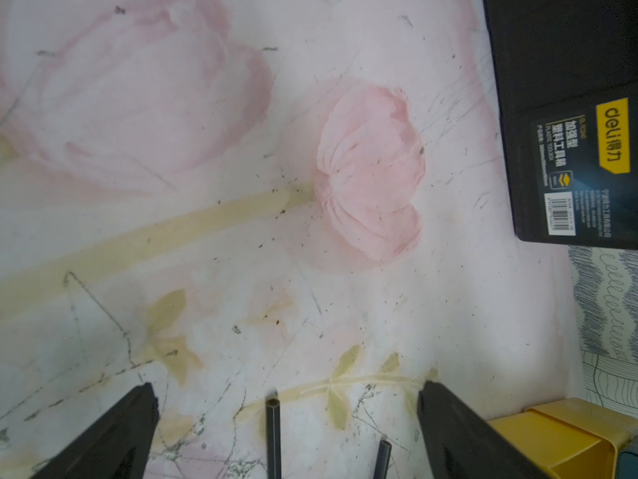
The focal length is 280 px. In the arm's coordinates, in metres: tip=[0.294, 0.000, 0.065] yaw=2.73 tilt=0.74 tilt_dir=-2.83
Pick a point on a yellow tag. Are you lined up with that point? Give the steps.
Yellow tag: at (612, 111)
Spot straight below the gripper: (231, 354)
Gap right in the picture ≈ 0.272 m
Gap up in the picture ≈ 0.143 m
Picture right, in the arm's axes = (cos(yaw), sin(yaw)) = (cos(2.73), sin(2.73)) = (-0.916, 0.400)
Picture up, in the arm's axes = (-sin(yaw), cos(yaw)) = (-0.400, -0.916)
Move = gap right × picture right + gap up × picture up = 0.272 × (-0.916, 0.400) + 0.143 × (-0.400, -0.916) = (-0.306, -0.022) m
Goal = tip + move = (0.294, 0.000) + (-0.306, -0.022) = (-0.012, -0.022) m
Length of the move = √((-0.306)² + (-0.022)²) = 0.307 m
Lined up (within 0.02 m)? 0.307 ≥ 0.02, so no
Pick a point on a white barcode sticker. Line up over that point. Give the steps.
White barcode sticker: at (559, 207)
Spot straight below the gripper: (231, 354)
Gap right in the picture ≈ 0.308 m
Gap up in the picture ≈ 0.080 m
Picture right, in the arm's axes = (cos(yaw), sin(yaw)) = (cos(2.73), sin(2.73)) = (-0.916, 0.400)
Picture up, in the arm's axes = (-sin(yaw), cos(yaw)) = (-0.400, -0.916)
Move = gap right × picture right + gap up × picture up = 0.308 × (-0.916, 0.400) + 0.080 × (-0.400, -0.916) = (-0.314, 0.050) m
Goal = tip + move = (0.294, 0.000) + (-0.314, 0.050) = (-0.020, 0.050) m
Length of the move = √((-0.314)² + 0.050²) = 0.318 m
Lined up before moving (within 0.02 m)? 0.318 ≥ 0.02, so no
